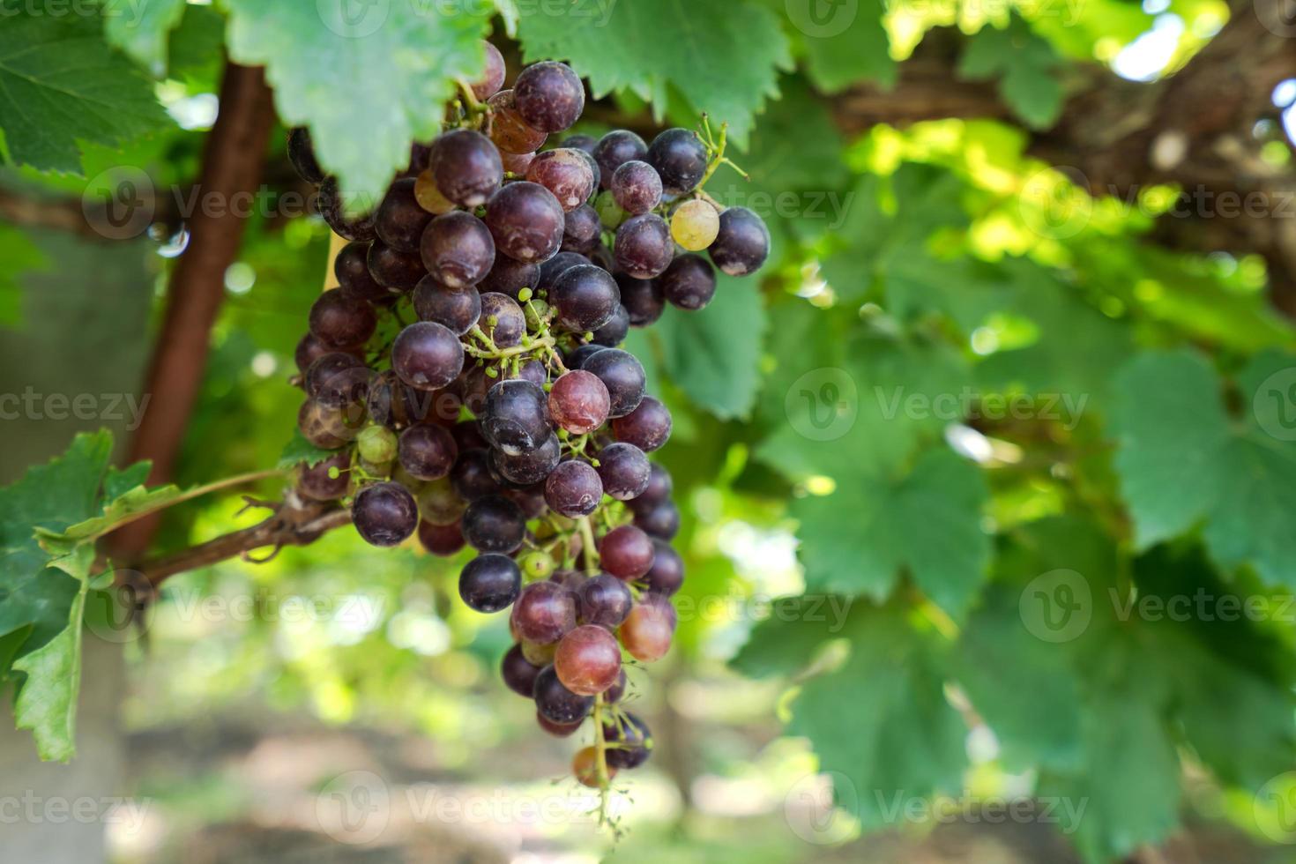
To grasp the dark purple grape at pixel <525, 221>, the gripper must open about two centimetres.
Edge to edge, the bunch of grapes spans eleven centimetres.
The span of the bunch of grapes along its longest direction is eighteen centimetres.
